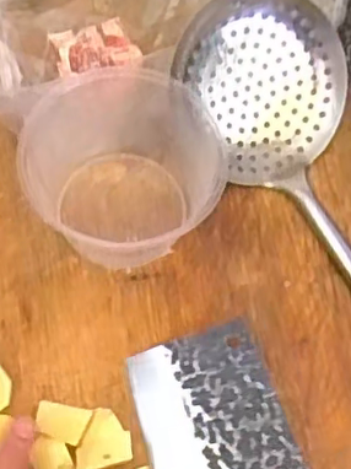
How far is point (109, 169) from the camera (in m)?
0.50
